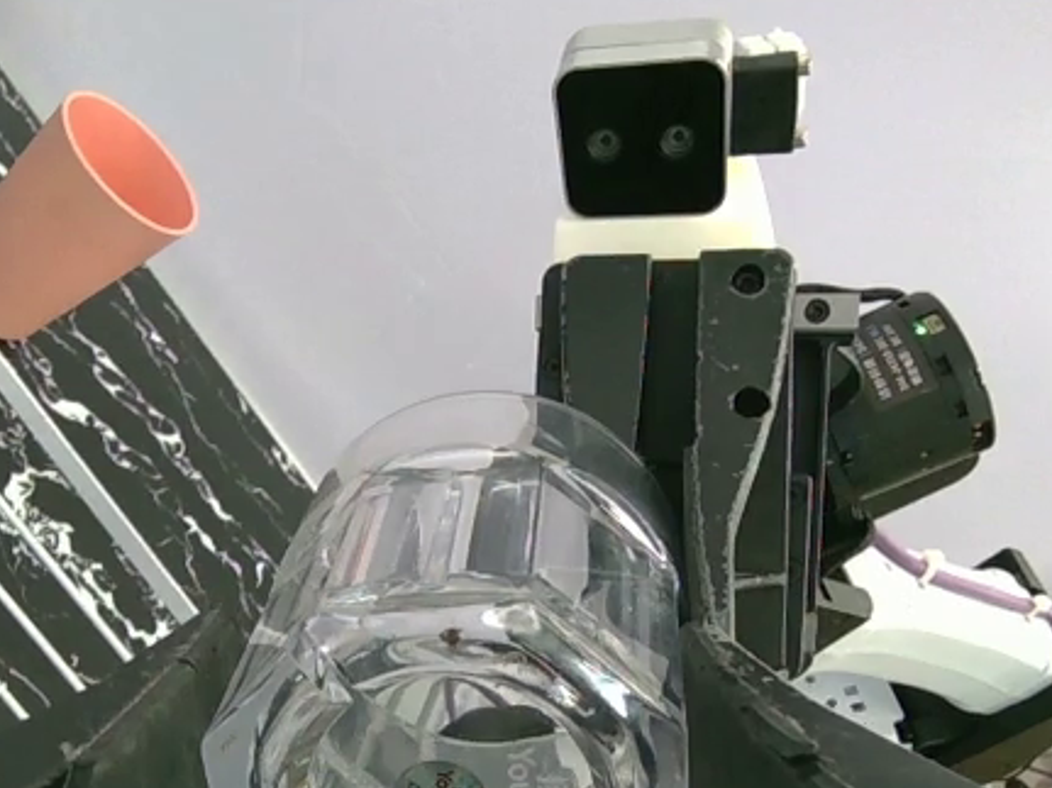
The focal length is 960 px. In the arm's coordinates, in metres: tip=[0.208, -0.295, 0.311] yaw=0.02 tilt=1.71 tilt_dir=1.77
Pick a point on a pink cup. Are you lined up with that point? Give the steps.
Pink cup: pixel (96, 193)
Where the gripper would land if lowered vertically: (464, 642)
Gap right in the picture ≈ -0.079 m
Gap up in the picture ≈ 0.361 m
Picture right, in the arm's axes = (cos(yaw), sin(yaw)) = (cos(0.02), sin(0.02)) = (1.000, 0.020)
Picture up, in the arm's axes = (-sin(yaw), cos(yaw)) = (-0.020, 1.000)
Move = gap right · picture right + gap up · picture up = -0.079 · (1.000, 0.020) + 0.361 · (-0.020, 1.000) = (-0.086, 0.359) m
Goal = tip + move = (0.208, -0.295) + (-0.086, 0.359) = (0.122, 0.064) m
Distance to move = √((-0.086)² + 0.359²) = 0.369 m
Lined up (within 0.02 m)? 0.369 ≥ 0.02, so no
